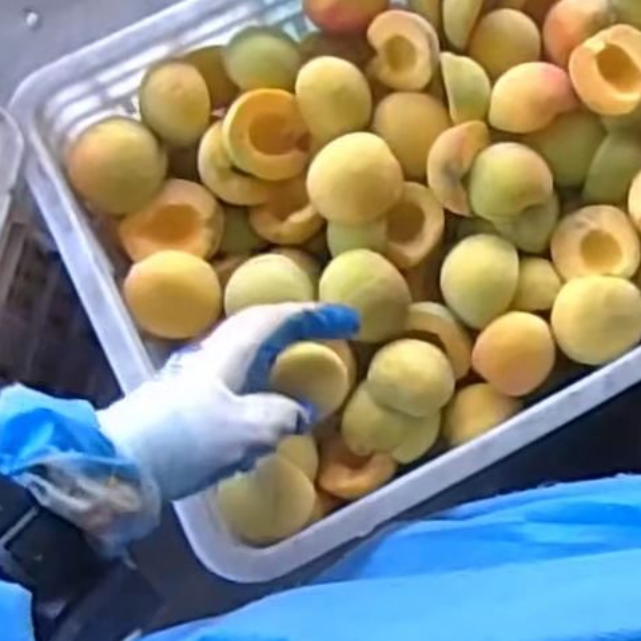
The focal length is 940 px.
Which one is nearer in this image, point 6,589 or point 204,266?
point 6,589

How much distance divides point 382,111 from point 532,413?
0.764 ft

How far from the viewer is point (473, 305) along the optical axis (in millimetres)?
605

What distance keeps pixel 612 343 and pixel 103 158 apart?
35.2 centimetres

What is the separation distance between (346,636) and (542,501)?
15.9cm

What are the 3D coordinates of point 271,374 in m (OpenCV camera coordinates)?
(-0.026, 0.029, 0.526)

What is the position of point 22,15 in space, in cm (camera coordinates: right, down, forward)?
(-29.7, -30.7, 96.7)

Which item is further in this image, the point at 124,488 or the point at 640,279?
the point at 640,279

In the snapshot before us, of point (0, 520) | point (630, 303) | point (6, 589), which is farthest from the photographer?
point (630, 303)

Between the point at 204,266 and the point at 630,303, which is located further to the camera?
the point at 204,266

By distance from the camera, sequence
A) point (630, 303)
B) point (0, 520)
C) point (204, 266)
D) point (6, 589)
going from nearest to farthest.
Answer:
1. point (6, 589)
2. point (0, 520)
3. point (630, 303)
4. point (204, 266)

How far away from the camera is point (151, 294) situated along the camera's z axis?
626 millimetres

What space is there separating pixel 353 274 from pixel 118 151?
17.5cm

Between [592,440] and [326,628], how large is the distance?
0.42m

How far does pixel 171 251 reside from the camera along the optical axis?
24.89 inches

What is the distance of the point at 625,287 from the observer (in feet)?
1.90

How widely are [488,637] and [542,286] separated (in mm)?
305

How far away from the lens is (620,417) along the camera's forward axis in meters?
0.75

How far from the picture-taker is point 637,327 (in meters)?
0.58

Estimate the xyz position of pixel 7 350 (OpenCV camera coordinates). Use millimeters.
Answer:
(-215, 20, 683)

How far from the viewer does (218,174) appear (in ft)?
2.10

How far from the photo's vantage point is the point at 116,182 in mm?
640

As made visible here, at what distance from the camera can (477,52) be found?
2.158 feet
